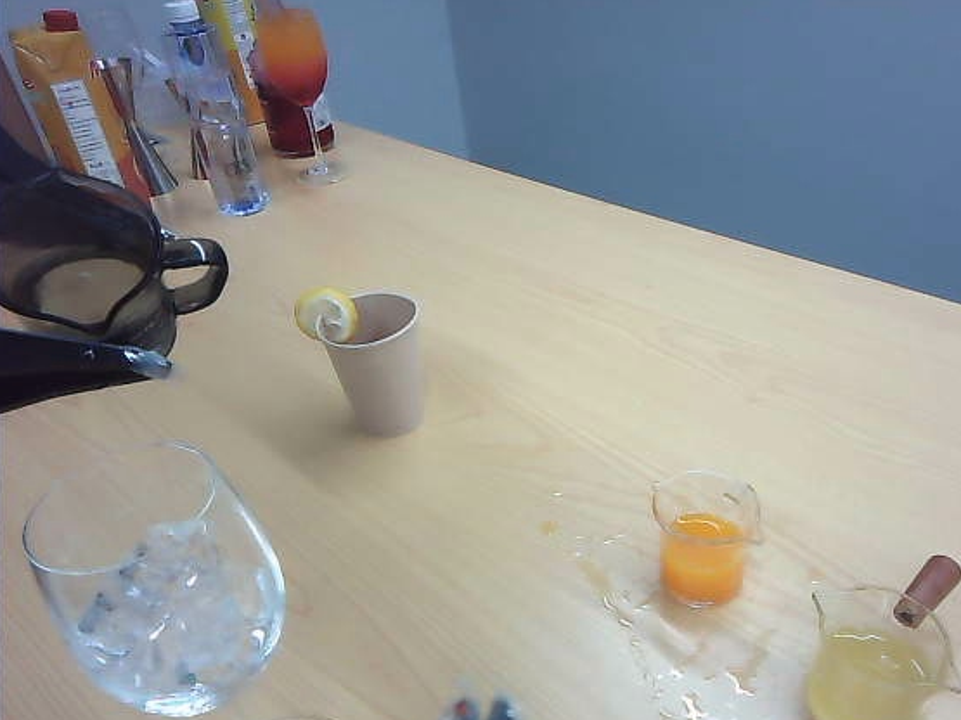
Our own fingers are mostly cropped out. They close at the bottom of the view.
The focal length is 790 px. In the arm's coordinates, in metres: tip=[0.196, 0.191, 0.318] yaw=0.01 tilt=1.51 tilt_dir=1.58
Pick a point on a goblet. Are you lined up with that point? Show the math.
Goblet: pixel (160, 585)
Where the gripper would land if it went straight down: below the picture
Gap right in the picture ≈ -0.148 m
Gap up in the picture ≈ 0.142 m
Picture right, in the arm's axes = (cos(yaw), sin(yaw)) = (cos(0.01), sin(0.01)) = (1.000, 0.010)
Picture up, in the arm's axes = (-sin(yaw), cos(yaw)) = (-0.010, 1.000)
Move = gap right × picture right + gap up × picture up = -0.148 × (1.000, 0.010) + 0.142 × (-0.010, 1.000) = (-0.149, 0.141) m
New position = tip + move = (0.196, 0.191) + (-0.149, 0.141) = (0.047, 0.332) m
Distance to move = √((-0.149)² + 0.141²) = 0.205 m
Lined up (within 0.02 m)? 0.205 ≥ 0.02, so no
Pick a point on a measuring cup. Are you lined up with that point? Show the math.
Measuring cup: pixel (82, 255)
Where the gripper would land if it went straight down: below the picture
Gap right in the picture ≈ -0.169 m
Gap up in the picture ≈ 0.207 m
Picture right, in the arm's axes = (cos(yaw), sin(yaw)) = (cos(0.01), sin(0.01)) = (1.000, 0.010)
Picture up, in the arm's axes = (-sin(yaw), cos(yaw)) = (-0.010, 1.000)
Move = gap right × picture right + gap up × picture up = -0.169 × (1.000, 0.010) + 0.207 × (-0.010, 1.000) = (-0.171, 0.205) m
New position = tip + move = (0.196, 0.191) + (-0.171, 0.205) = (0.025, 0.396) m
Distance to move = √((-0.171)² + 0.205²) = 0.267 m
Lined up (within 0.02 m)? 0.267 ≥ 0.02, so no
